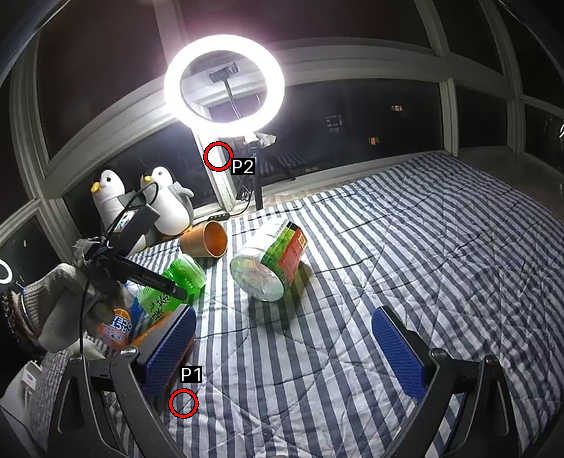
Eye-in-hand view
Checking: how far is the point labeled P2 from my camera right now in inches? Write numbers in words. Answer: Twenty-two inches.
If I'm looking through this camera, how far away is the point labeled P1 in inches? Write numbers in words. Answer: Seven inches.
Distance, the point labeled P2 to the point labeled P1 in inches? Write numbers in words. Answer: Twenty-three inches.
